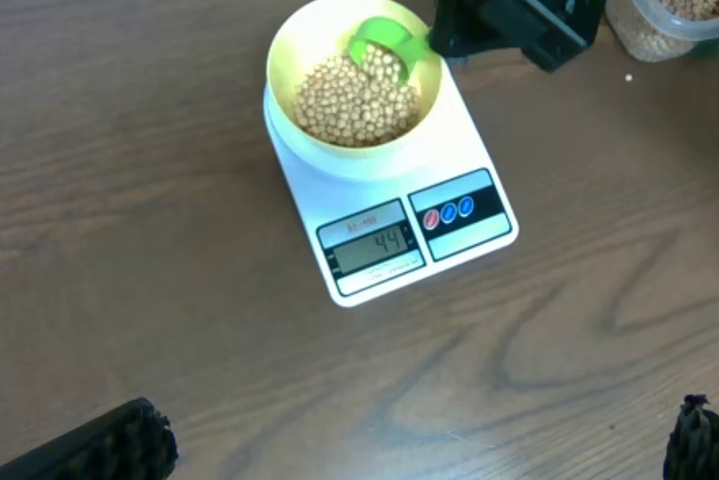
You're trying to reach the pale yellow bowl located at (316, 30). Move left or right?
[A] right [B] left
B

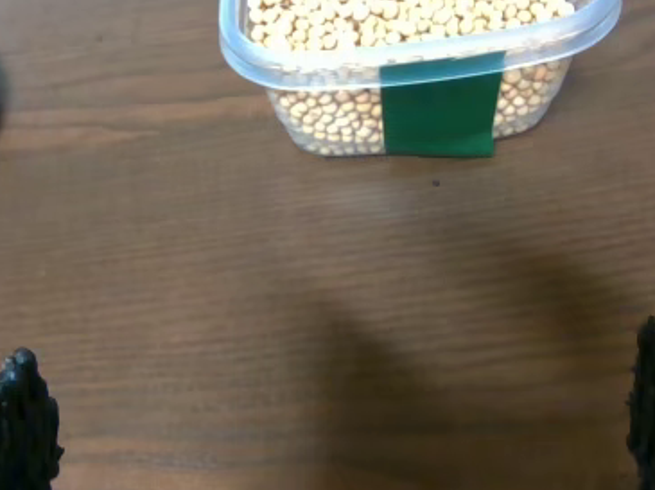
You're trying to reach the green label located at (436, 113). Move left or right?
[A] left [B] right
B

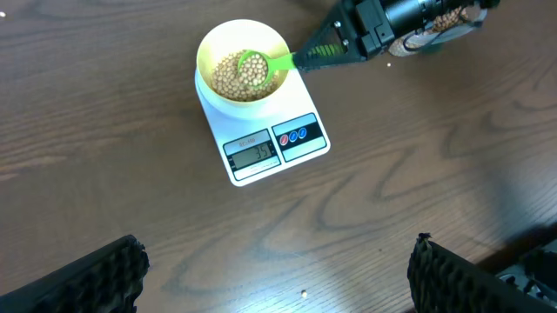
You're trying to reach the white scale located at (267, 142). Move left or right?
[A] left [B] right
A

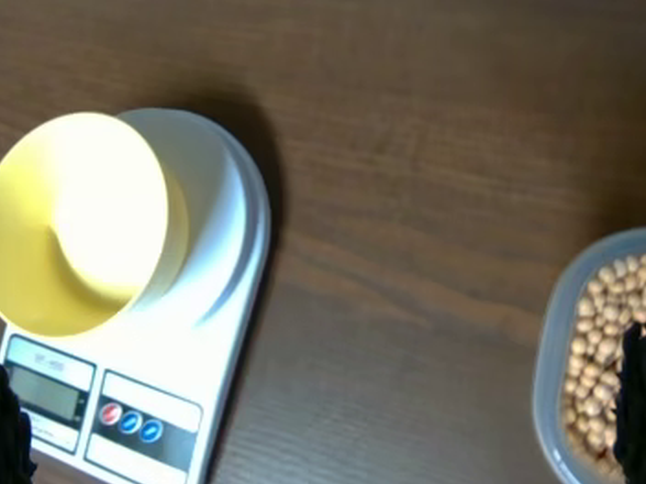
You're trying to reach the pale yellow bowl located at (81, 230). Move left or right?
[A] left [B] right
A

